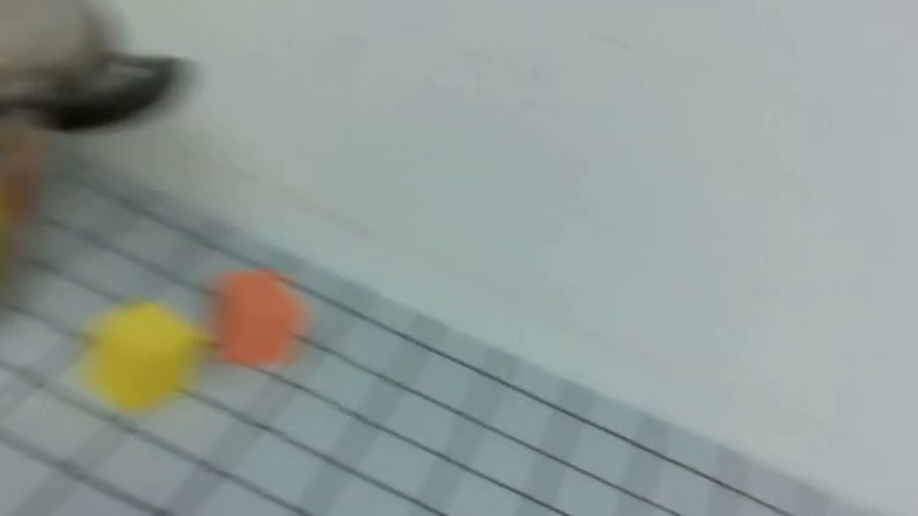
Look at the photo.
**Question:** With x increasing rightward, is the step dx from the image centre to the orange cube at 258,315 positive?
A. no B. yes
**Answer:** A. no

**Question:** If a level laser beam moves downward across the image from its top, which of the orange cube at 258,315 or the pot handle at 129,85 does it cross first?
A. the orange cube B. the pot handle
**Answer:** B. the pot handle

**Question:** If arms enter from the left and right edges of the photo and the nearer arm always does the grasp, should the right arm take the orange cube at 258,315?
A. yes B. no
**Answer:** B. no

